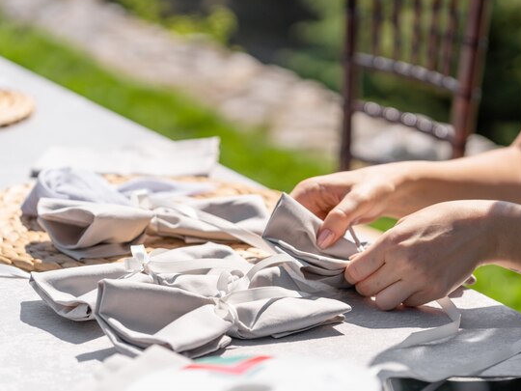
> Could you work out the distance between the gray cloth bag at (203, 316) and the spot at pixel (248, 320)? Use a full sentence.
From the gray cloth bag at (203, 316) to the spot at pixel (248, 320) it is 0.043 m.
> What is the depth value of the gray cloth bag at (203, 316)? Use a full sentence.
The range from the camera to the gray cloth bag at (203, 316) is 1.132 m.
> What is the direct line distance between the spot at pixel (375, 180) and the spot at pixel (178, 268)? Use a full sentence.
Taking depth into account, the spot at pixel (375, 180) and the spot at pixel (178, 268) are 0.258 m apart.
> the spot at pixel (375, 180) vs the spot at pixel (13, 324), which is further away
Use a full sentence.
Checking the spot at pixel (375, 180) against the spot at pixel (13, 324), the farther from the camera turns out to be the spot at pixel (375, 180).
